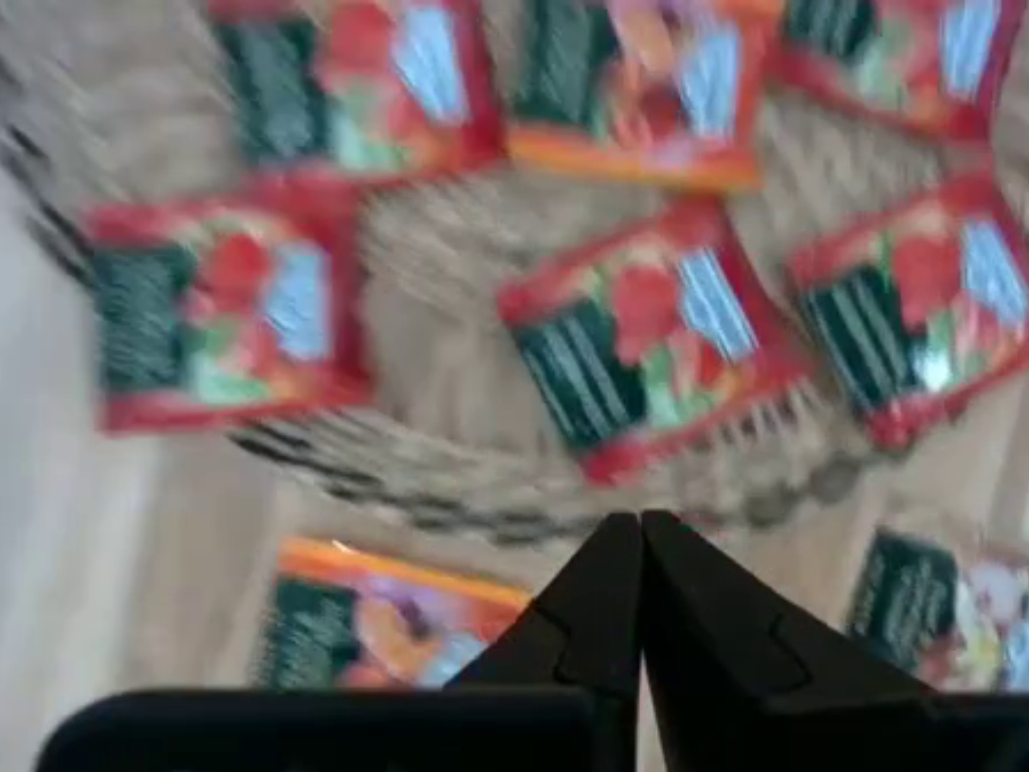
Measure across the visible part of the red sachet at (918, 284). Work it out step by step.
Real span ≈ 6.4 cm
Edge pixels: (880, 214), (978, 393)
Span in pixels = sqrt((978 - 880)^2 + (393 - 214)^2) = 204 px
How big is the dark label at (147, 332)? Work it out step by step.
Real span ≈ 4.1 cm
Edge pixels: (143, 249), (151, 391)
Span in pixels = sqrt((151 - 143)^2 + (391 - 249)^2) = 142 px
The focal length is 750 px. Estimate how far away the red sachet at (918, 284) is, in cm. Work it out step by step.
Depth = focal length * real span / span in pixels = 750 * 6.4 / 204 = 23.5 cm
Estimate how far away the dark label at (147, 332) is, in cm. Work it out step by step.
Depth = focal length * real span / span in pixels = 750 * 4.1 / 142 = 21.7 cm
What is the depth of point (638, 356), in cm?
22.1
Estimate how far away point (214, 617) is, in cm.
21.9
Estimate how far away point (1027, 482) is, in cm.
24.3
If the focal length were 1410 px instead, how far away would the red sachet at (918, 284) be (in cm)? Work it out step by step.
Depth = focal length * real span / span in pixels = 1410 * 6.4 / 204 = 44.2 cm
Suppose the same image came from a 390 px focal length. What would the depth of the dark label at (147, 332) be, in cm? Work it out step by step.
Depth = focal length * real span / span in pixels = 390 * 4.1 / 142 = 11.3 cm
